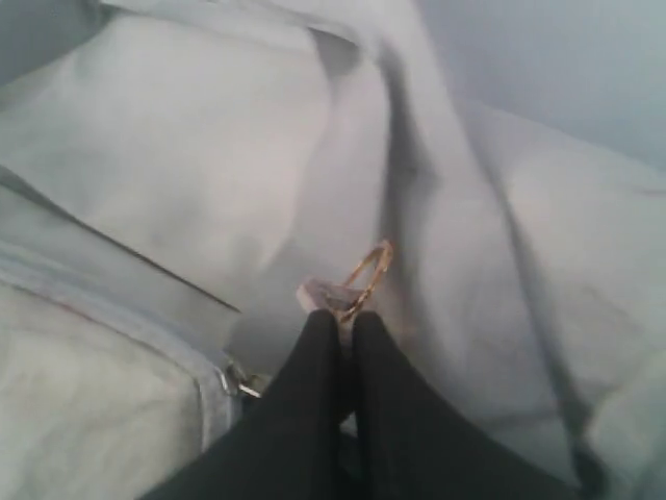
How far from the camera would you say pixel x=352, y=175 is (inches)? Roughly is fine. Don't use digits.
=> nine inches
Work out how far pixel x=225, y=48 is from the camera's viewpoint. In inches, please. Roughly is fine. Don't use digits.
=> ten inches
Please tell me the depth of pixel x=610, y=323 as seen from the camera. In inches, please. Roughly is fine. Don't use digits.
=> eight inches
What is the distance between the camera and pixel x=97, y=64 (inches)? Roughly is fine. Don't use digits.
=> eleven inches
